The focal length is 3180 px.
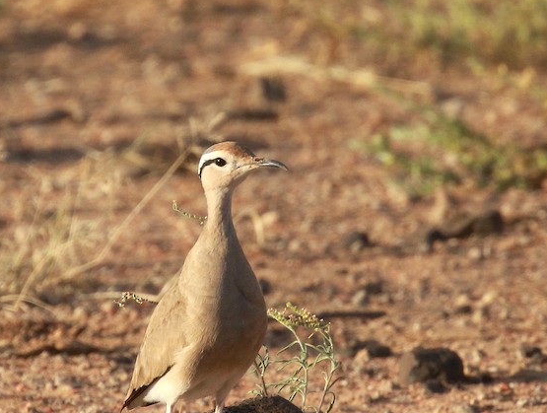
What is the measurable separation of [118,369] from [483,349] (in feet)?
4.72

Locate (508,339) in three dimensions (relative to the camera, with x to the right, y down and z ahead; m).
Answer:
(0.93, 0.53, 12.57)

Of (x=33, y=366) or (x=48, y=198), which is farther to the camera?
(x=48, y=198)

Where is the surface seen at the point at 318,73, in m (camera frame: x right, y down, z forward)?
(0.27, -0.79, 18.90)

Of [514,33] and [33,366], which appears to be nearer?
[33,366]

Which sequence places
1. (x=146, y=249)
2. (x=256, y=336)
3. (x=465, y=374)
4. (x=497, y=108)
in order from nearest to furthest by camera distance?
(x=256, y=336), (x=465, y=374), (x=146, y=249), (x=497, y=108)

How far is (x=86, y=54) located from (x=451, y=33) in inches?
105

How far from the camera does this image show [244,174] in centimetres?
887

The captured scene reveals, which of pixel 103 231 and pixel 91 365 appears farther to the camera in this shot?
pixel 103 231

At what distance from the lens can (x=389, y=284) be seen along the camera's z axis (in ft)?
45.6

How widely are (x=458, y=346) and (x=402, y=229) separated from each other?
8.99 ft

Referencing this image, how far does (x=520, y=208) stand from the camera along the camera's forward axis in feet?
50.7

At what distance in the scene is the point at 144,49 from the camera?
20179 millimetres

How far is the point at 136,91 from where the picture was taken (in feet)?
62.0

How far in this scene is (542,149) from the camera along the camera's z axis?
53.8 ft

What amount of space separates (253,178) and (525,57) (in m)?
2.30

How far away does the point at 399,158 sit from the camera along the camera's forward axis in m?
15.6

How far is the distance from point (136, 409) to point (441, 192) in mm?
4469

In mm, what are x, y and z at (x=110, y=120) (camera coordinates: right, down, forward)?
(-924, -487, 18040)

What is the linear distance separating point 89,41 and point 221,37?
85 cm

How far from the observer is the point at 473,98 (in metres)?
18.3

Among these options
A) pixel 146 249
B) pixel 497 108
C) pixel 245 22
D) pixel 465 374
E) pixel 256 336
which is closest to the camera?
pixel 256 336

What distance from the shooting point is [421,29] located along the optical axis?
61.0 ft
